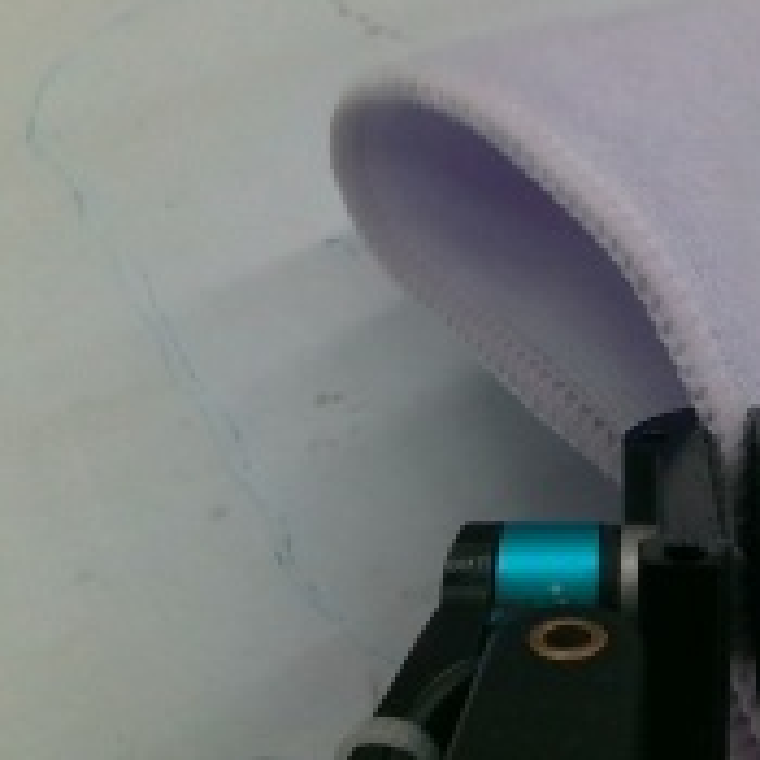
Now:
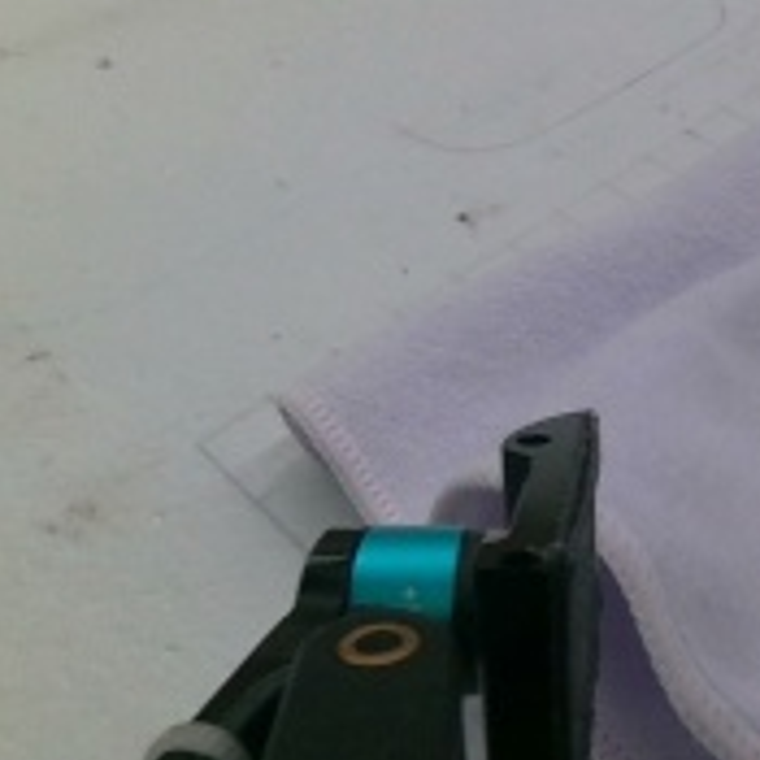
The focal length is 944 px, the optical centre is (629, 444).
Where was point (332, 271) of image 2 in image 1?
out of view
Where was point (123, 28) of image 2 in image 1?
[540, 4]
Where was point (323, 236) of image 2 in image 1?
out of view
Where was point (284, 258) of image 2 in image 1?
out of view
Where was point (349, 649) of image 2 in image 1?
on the gripper
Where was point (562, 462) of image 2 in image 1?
on the gripper
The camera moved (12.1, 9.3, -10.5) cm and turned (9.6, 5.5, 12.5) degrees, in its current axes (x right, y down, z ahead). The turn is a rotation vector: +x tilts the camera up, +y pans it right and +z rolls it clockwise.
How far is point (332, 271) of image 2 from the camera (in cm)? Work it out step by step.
In image 1: out of view, so can't triangulate
Estimated depth: about 25.3 cm
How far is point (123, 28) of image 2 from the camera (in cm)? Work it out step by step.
In image 1: (540, 4)
Lens distortion: small
Without the rotation = (540, 4) rotated by (-9.6, -5.5, -12.5) degrees = (383, 215)
Disparity in x = 383 - 123 = 260 px
Pixels from centre = 383 - 629 = -246 px
Depth = (focal length * move right - pixels from centre * move ahead) / disparity = (944 * 12.1 - (-246) * (-10.5)) / 260 = (11422.4 - 2583) / 260 = 8839.4 / 260 = 34.0 cm
